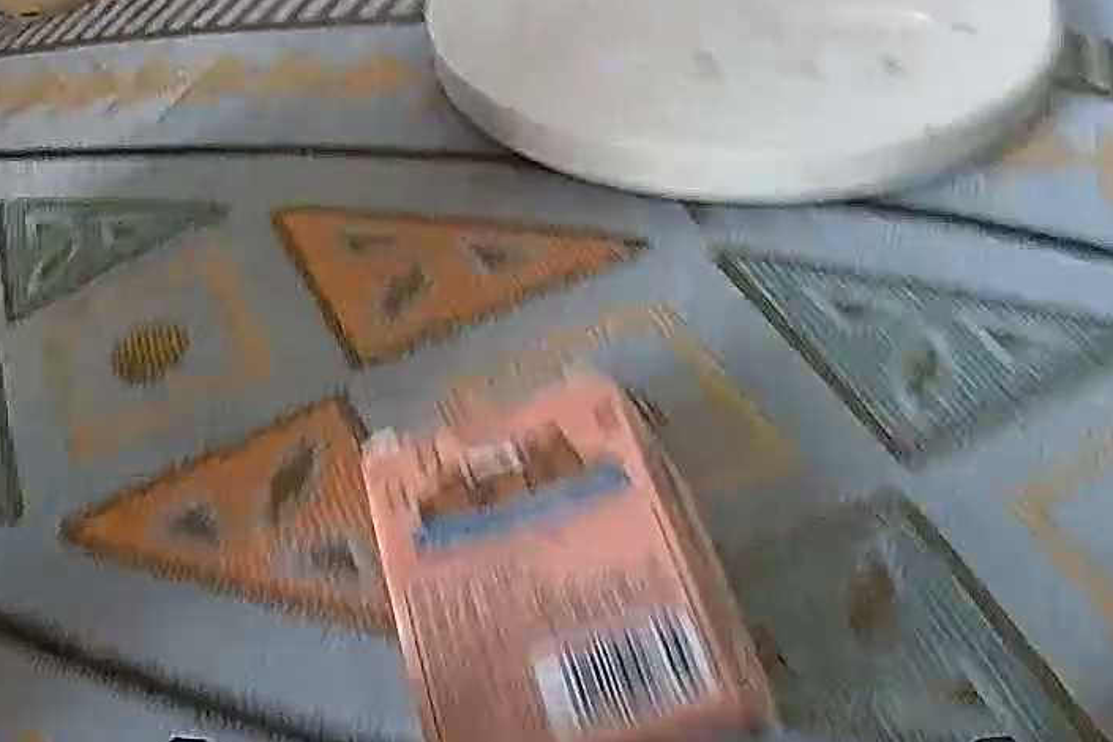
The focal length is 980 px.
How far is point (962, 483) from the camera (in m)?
0.143
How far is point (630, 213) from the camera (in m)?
0.185
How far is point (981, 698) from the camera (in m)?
0.124
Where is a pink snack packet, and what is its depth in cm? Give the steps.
Location: (569, 622)
Edges: (400, 639), (709, 544)
Size in the image = sqrt((709 - 400)^2 + (639 - 544)^2) = 323 px
Actual size ≈ 4.1 cm
Depth = focal length * actual size / size in the image = 980 * 4.1 / 323 = 12.4 cm
